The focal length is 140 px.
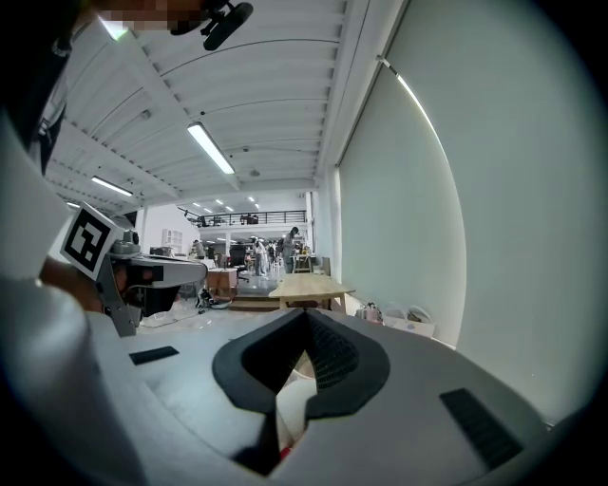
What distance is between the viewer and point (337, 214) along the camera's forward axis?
2.24m

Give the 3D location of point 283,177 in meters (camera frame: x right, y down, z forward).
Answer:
(-0.518, -1.446, 3.249)

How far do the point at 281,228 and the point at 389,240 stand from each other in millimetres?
4164

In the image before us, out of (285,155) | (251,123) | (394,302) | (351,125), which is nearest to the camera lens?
(394,302)

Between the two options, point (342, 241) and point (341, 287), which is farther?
point (342, 241)

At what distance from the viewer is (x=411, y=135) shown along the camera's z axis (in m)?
0.67

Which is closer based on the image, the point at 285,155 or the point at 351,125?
the point at 351,125

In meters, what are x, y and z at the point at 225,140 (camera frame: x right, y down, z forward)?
(-1.250, -1.535, 1.829)

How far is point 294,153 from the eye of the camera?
7.889 ft

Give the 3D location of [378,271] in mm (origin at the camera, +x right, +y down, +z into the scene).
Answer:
(688, 313, 1249)

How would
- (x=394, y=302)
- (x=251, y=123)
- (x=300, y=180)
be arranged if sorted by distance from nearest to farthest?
1. (x=394, y=302)
2. (x=251, y=123)
3. (x=300, y=180)

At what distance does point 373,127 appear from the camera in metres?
1.07

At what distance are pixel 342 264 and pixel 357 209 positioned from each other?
3.404 ft

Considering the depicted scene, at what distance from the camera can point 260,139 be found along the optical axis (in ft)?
6.40

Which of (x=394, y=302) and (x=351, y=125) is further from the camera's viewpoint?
(x=351, y=125)

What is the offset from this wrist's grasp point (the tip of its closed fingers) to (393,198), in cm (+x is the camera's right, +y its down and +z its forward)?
(68.5, -35.2, 87.7)

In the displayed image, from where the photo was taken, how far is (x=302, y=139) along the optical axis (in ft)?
6.70

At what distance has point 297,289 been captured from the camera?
1.39m

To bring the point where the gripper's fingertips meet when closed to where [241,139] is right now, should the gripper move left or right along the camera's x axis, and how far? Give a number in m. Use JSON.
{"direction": "left", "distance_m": 0.988}

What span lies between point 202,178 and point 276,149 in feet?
6.69

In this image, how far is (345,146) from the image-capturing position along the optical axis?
181.2 centimetres

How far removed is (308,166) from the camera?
2862 mm

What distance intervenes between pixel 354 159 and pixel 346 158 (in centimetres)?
33.1

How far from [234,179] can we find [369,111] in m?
2.93

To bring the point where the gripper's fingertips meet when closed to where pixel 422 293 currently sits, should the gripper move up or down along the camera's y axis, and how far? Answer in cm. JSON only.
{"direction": "down", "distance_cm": 30.0}

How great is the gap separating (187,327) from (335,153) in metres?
3.54

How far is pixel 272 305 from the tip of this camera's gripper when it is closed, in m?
2.94
